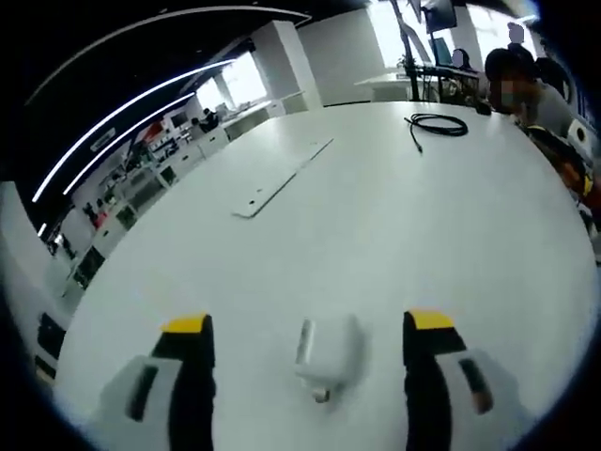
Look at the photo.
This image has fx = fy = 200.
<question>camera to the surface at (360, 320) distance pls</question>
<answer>Approx. 14 cm</answer>
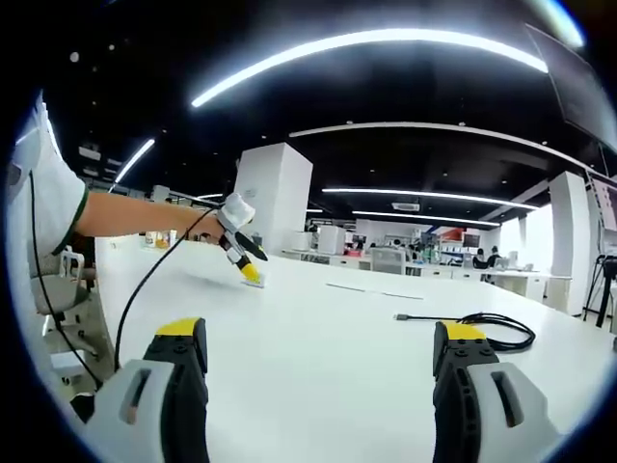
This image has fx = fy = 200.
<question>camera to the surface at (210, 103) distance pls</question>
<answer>Approx. 231 cm</answer>
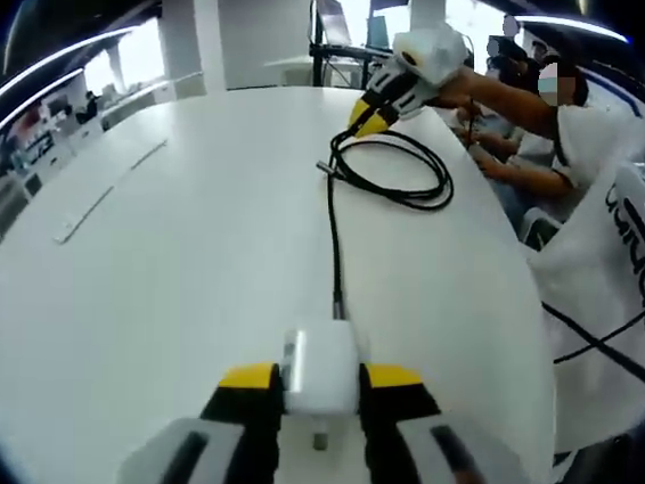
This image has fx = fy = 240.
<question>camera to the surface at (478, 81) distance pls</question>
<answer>Approx. 23 cm</answer>
